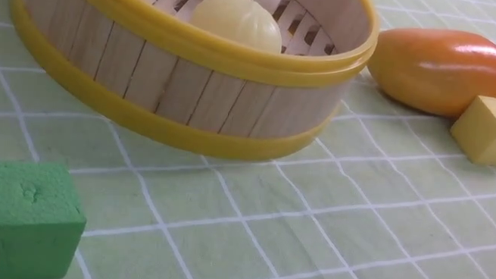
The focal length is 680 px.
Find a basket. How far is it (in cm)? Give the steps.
Position in the image: (227, 101)
Opposite edges: (26, 46), (374, 46)
Size in the image = 374 - 26 = 348 px
Real size ≈ 19.5 cm
Distance from the camera = focal length · real size / size in the image = 680 · 19.5 / 348 = 38.1 cm
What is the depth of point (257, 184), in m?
0.372
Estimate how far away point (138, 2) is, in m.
0.326
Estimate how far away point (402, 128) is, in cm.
47.7
